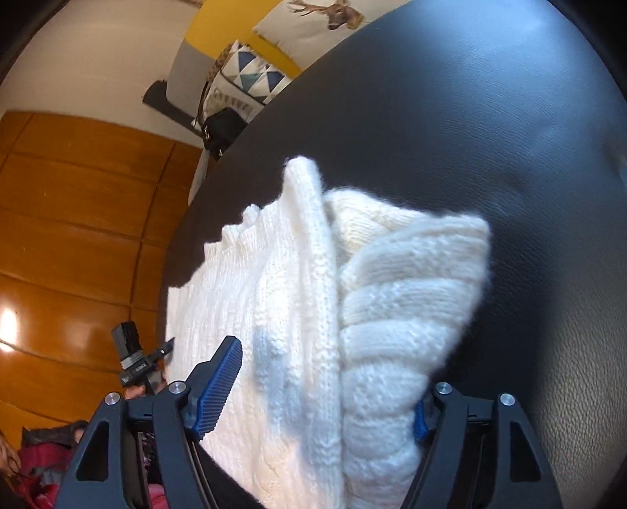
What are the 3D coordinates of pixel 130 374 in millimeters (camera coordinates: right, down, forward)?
(-316, 178, 315)

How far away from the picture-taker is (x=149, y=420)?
63 mm

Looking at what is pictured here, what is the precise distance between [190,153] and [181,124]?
43.9cm

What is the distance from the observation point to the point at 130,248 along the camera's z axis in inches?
43.06

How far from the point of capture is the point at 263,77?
595mm

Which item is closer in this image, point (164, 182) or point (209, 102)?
point (209, 102)

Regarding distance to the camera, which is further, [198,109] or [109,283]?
[109,283]

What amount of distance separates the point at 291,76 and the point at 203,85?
16.74 inches

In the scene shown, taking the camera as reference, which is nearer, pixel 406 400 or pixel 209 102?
pixel 406 400

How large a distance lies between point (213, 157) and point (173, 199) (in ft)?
1.966

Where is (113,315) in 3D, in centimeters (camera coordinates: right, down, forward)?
(-105.2, 21.9, 97.2)

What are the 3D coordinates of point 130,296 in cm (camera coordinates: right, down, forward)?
(-97.8, 12.0, 106.0)

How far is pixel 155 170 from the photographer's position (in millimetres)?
1236

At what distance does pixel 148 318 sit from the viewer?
1.108m

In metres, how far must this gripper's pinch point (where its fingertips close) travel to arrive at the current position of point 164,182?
1.603

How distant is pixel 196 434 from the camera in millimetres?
63

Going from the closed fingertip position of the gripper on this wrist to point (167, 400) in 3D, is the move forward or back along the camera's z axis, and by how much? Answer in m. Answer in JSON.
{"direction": "back", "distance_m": 0.060}

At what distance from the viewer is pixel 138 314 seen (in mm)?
1072

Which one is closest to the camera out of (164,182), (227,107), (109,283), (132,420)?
(132,420)

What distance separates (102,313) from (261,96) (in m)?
1.281

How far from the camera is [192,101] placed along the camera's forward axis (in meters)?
0.808

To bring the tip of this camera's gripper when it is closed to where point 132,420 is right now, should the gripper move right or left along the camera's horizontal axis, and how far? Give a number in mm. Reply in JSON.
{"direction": "left", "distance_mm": 69}

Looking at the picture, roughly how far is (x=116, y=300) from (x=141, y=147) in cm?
102.0

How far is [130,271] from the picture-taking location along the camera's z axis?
1.081 metres

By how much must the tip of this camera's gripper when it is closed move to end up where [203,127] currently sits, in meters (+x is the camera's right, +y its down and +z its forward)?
(-0.426, -0.635, 0.650)

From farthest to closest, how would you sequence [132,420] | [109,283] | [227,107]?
1. [109,283]
2. [227,107]
3. [132,420]

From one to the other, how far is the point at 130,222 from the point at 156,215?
0.176 m
